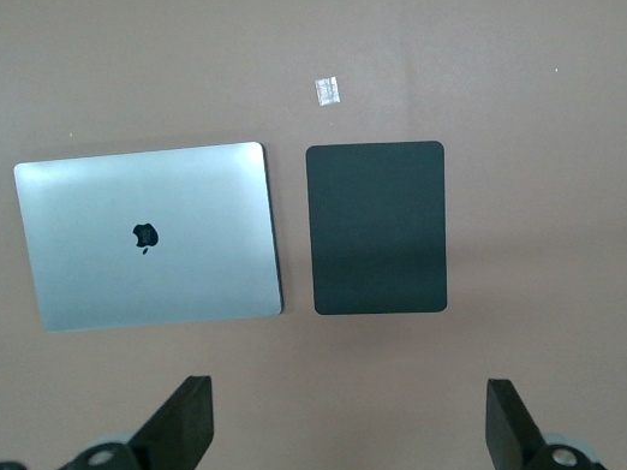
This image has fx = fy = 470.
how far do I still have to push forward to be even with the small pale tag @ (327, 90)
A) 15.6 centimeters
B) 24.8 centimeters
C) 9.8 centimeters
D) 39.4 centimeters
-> D
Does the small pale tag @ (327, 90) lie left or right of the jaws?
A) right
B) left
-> B
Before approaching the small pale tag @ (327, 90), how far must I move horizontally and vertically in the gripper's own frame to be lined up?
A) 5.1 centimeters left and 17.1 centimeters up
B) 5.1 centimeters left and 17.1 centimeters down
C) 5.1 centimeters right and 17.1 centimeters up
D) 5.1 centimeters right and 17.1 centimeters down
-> A
